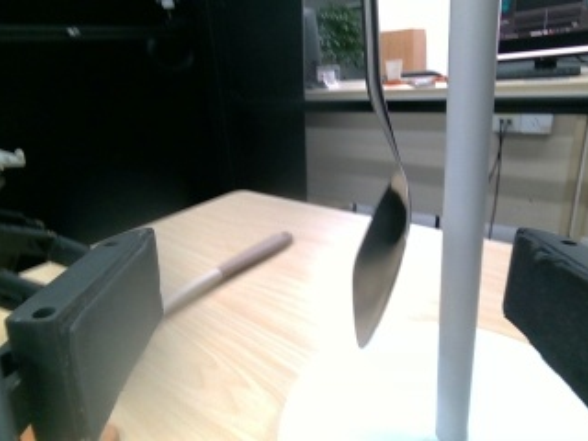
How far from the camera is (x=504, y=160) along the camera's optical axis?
52.78 inches

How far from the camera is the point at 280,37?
1.327 metres

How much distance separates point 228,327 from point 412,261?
0.718 ft

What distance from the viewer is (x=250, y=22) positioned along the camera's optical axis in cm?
137.9

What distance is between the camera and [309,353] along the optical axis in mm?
329

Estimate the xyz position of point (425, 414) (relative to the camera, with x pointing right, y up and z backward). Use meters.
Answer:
(0.083, -0.122, -0.250)

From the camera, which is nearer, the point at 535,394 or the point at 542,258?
the point at 542,258

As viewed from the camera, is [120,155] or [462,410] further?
[120,155]

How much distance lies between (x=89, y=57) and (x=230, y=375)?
1291 millimetres

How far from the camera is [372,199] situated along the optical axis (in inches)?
67.79

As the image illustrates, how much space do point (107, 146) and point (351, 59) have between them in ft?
11.355

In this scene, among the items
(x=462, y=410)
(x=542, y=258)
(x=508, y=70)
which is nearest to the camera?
(x=542, y=258)

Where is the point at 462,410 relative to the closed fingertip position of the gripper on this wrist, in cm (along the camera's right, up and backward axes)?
(8.4, -9.9, -10.7)

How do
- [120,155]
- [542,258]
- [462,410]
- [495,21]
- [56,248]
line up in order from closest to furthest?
[542,258] < [495,21] < [462,410] < [56,248] < [120,155]

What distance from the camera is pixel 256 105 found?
4.834ft

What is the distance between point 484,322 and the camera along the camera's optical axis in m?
0.343

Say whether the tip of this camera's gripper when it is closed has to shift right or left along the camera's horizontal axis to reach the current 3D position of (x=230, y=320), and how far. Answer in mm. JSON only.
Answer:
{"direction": "left", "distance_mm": 71}

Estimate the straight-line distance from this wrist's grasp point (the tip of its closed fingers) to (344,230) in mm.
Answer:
445

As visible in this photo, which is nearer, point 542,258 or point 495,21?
point 542,258

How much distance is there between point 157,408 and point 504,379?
9.65 inches

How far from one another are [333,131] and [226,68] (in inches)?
20.19

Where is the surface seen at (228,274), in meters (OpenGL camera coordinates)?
(-0.075, -0.062, -0.459)

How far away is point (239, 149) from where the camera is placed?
63.56 inches

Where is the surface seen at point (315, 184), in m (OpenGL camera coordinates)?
(0.100, 0.171, -1.899)

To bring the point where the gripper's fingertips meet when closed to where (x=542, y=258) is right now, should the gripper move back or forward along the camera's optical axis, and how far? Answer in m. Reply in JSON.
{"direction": "back", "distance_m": 0.028}

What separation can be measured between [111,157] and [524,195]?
142.3 centimetres

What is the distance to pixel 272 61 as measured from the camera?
137.7 centimetres
